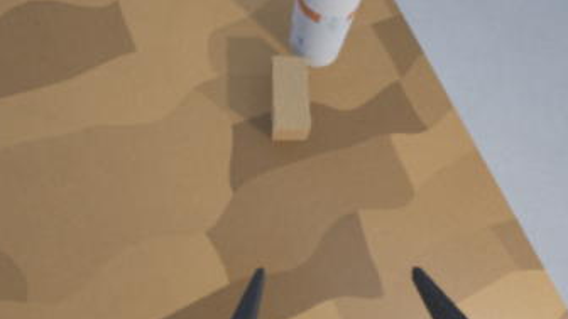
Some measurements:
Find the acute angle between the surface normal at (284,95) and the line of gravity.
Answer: 0°
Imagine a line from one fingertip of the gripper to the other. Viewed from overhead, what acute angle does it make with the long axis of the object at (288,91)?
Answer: 87°
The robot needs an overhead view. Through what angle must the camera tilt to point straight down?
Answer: 17°
